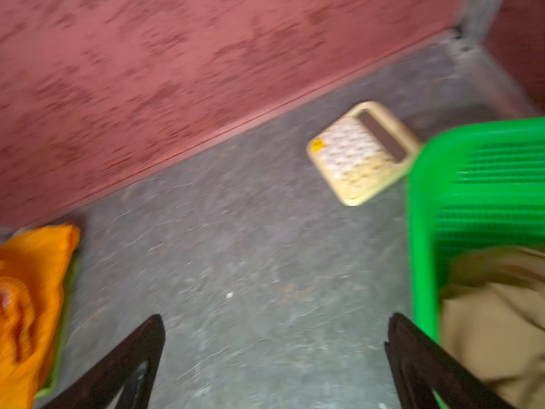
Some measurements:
**how much further forward from fingertips to the basket located at (506, 182)
Answer in centimetres. Return JSON.**
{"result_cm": 18.5}

**Horizontal alignment with the basket located at (506, 182) requires moving which way, left or right? Return JSON.**
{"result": "right"}

